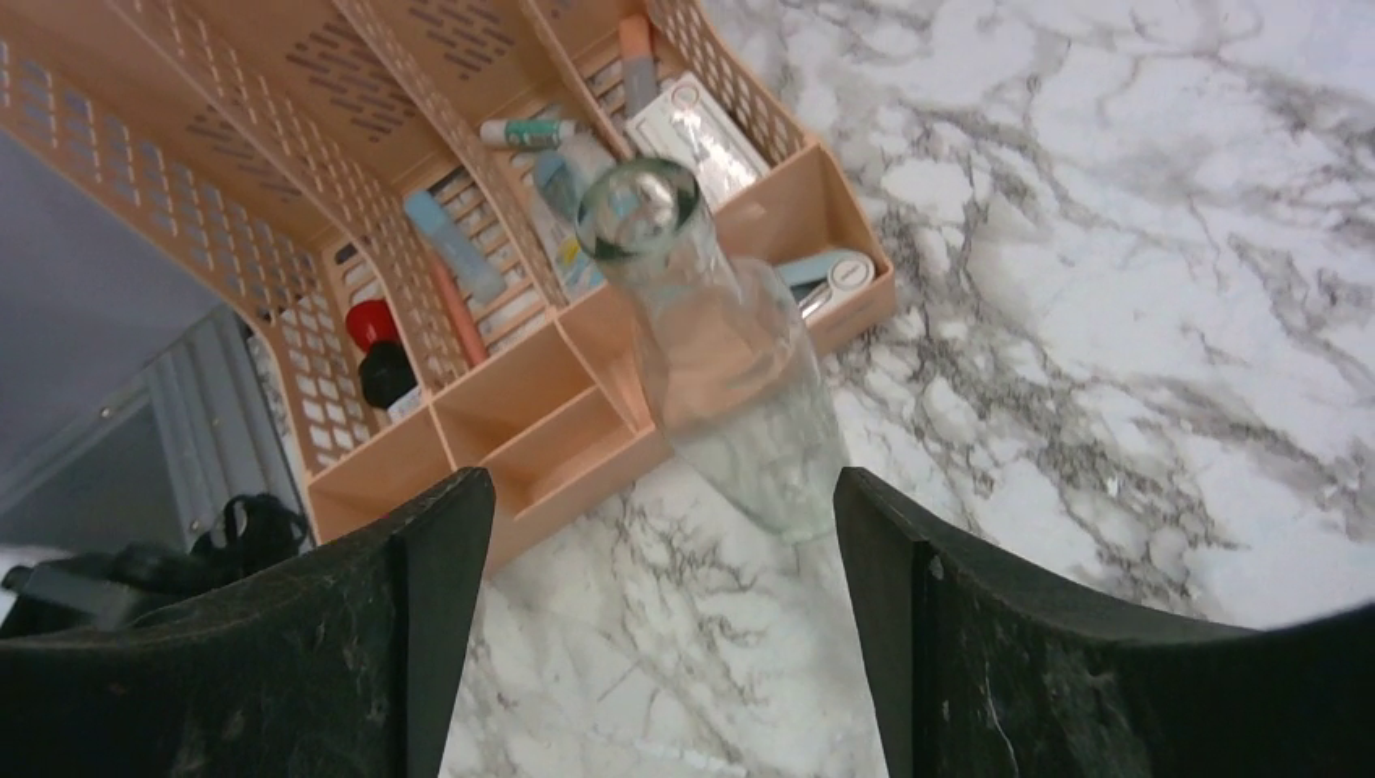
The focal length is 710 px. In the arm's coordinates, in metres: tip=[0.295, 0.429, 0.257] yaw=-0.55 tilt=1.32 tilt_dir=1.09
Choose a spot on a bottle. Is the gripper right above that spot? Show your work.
Bottle: at (736, 397)
Going straight down, the gripper lands at: (811, 622)
Gap right in the picture ≈ 0.006 m (as if seen from straight overhead; perspective puts the point's pixel left of the landing spot)
Gap up in the picture ≈ 0.038 m
Picture right, in the arm's axes = (cos(yaw), sin(yaw)) = (cos(-0.55), sin(-0.55)) = (0.853, -0.523)
Picture up, in the arm's axes = (-sin(yaw), cos(yaw)) = (0.523, 0.853)
Move = gap right · picture right + gap up · picture up = 0.006 · (0.853, -0.523) + 0.038 · (0.523, 0.853) = (0.025, 0.029) m
Goal = tip + move = (0.295, 0.429) + (0.025, 0.029) = (0.320, 0.458) m
Distance to move = √(0.025² + 0.029²) = 0.038 m
Lined up (within 0.02 m)? 0.038 ≥ 0.02, so no
